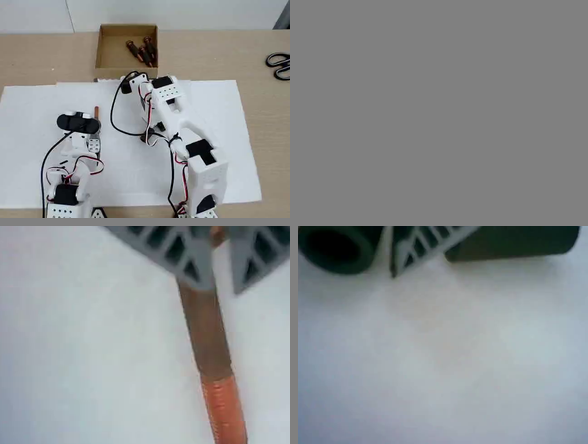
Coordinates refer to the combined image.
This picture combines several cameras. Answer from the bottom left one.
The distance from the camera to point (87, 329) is 192mm.
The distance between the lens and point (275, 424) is 177mm.
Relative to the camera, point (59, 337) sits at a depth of 188mm.
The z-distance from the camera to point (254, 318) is 205mm.
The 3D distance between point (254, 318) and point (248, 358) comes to 28mm.
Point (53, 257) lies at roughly 214mm from the camera.
